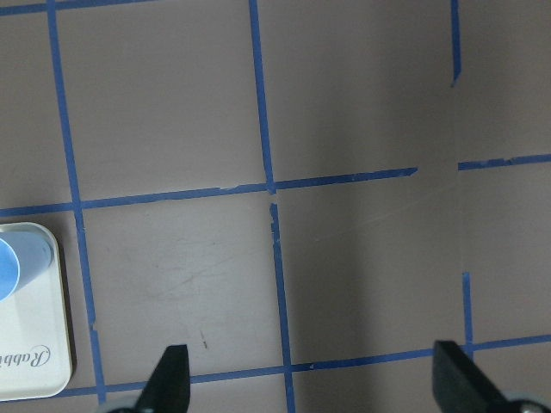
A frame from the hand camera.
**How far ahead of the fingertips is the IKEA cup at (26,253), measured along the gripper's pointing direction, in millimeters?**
271 millimeters.

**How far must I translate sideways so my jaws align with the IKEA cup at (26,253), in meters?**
Left: 0.289 meters.

